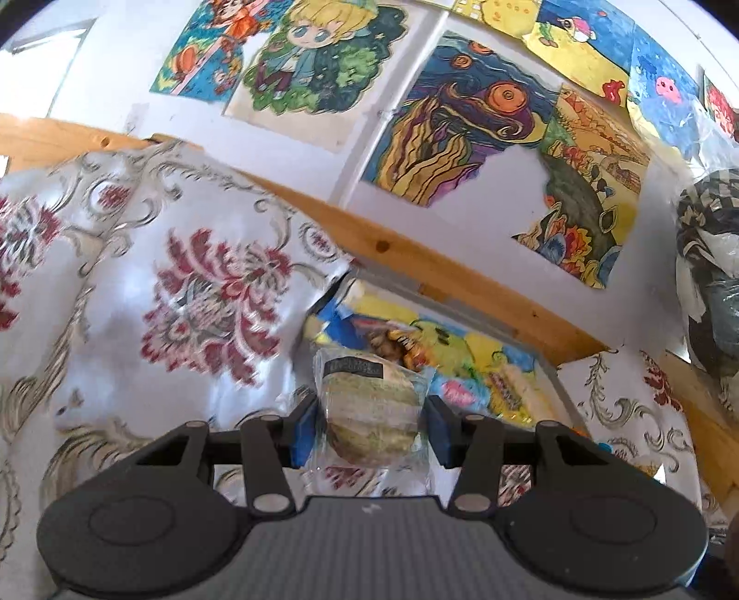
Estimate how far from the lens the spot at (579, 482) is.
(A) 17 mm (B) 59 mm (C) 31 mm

(B)

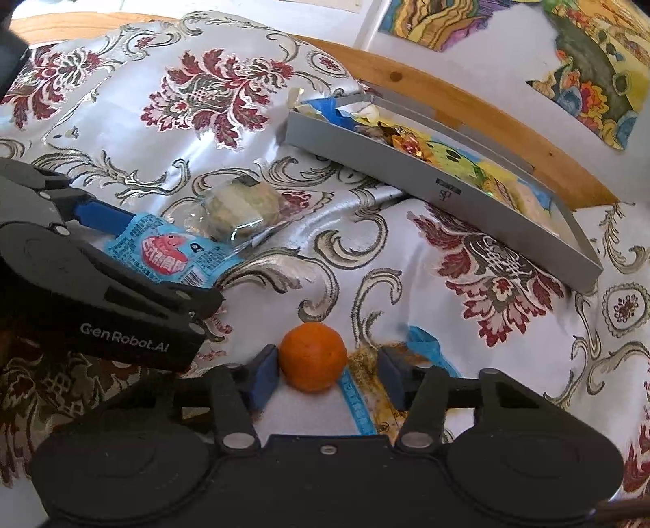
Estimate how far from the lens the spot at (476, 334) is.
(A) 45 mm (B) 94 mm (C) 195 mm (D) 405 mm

(C)

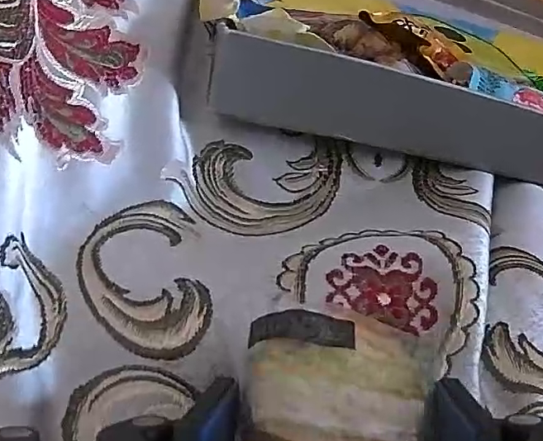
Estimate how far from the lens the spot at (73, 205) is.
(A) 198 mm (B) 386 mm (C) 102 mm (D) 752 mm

(A)

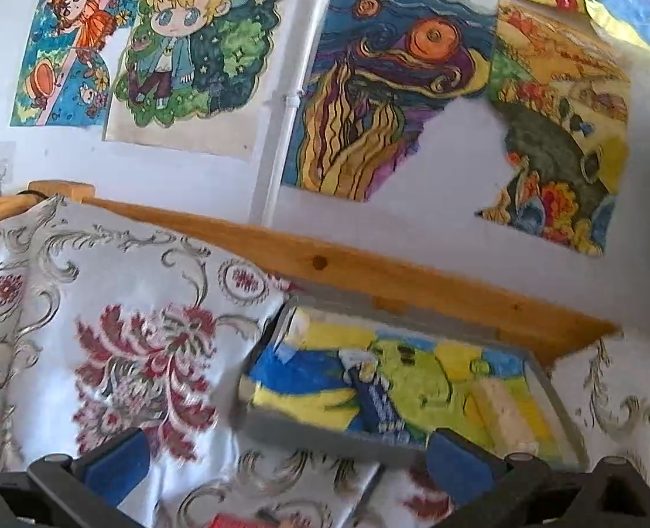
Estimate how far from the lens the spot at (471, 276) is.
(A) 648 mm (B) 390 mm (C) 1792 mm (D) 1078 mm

(A)

